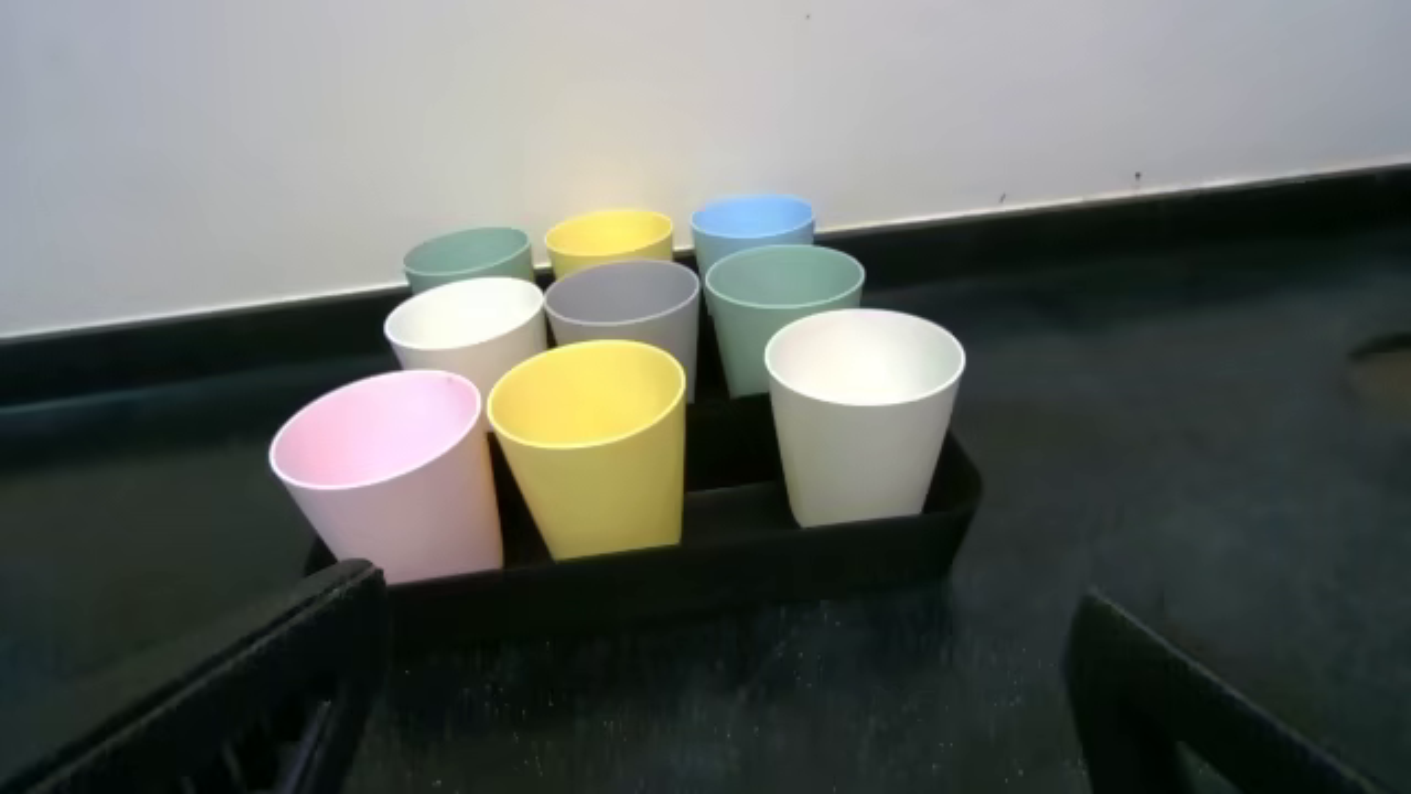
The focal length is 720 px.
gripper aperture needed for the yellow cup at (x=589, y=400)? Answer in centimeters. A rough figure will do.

approximately 6 cm

